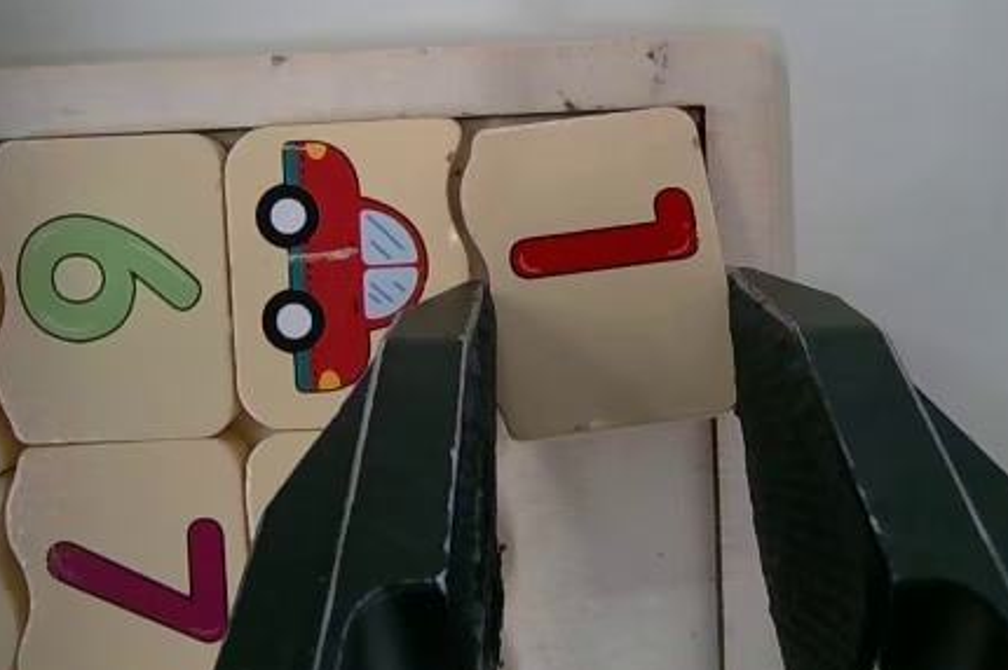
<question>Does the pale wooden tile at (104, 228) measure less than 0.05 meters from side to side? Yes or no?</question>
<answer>yes</answer>
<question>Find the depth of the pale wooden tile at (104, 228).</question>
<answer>roughly 0.109 meters</answer>
